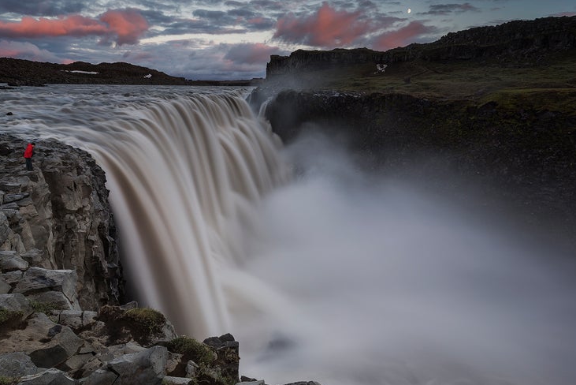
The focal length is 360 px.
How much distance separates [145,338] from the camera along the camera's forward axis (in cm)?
748

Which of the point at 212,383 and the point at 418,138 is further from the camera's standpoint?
the point at 418,138

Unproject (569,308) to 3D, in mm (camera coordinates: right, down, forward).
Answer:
(20634, 8590, 27448)

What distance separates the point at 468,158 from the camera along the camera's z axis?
129ft

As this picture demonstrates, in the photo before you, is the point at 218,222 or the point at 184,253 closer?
the point at 184,253

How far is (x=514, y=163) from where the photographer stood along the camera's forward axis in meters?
36.6

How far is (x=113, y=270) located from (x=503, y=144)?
37737 mm

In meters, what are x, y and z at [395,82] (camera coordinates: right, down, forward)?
(18.08, -18.51, 62.63)

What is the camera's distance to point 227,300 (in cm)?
1895

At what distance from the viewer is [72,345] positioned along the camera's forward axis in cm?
601

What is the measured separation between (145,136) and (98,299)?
1311 centimetres

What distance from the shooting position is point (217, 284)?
62.3 feet

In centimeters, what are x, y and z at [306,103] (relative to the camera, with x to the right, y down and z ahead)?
(235, -1196, 4930)

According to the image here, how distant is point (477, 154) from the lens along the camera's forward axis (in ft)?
128

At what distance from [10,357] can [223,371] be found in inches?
158

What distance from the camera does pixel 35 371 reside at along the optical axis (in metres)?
4.85

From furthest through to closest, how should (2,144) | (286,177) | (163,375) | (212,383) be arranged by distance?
1. (286,177)
2. (2,144)
3. (212,383)
4. (163,375)

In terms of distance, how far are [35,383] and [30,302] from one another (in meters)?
2.92

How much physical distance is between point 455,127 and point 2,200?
137 ft

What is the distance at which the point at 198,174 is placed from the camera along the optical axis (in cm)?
2636

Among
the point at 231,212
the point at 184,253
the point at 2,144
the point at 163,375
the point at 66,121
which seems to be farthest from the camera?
the point at 231,212

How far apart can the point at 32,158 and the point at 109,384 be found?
11380 mm

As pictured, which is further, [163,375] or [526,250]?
[526,250]
